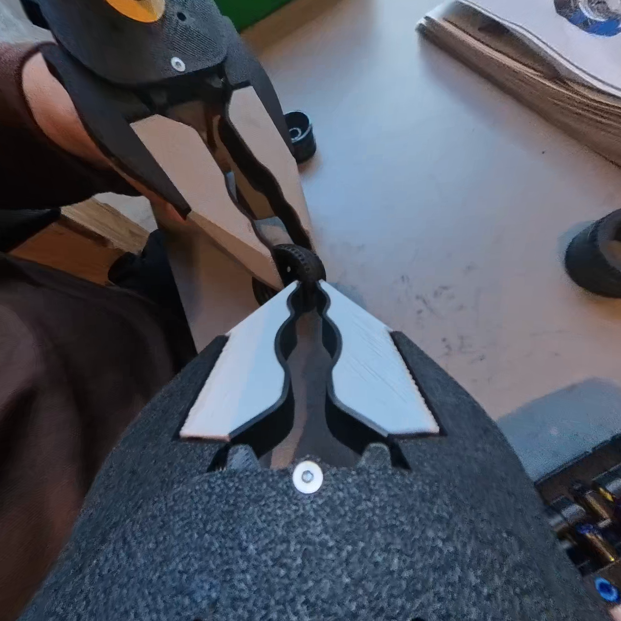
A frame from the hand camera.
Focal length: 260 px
1. What's the straight distance from the surface at (278, 121) over to the surface at (480, 210)? Roughly is fine.
Around 14 cm.
2. Which is nearest the camera out of the surface at (480, 210) and the surface at (65, 276)?
The surface at (480, 210).
3. hey which is further back, the surface at (314, 71) or the surface at (278, 121)
The surface at (314, 71).
4. Tell me the distance from the viewpoint to the surface at (323, 426). Roughly is fine.
Around 15 cm.
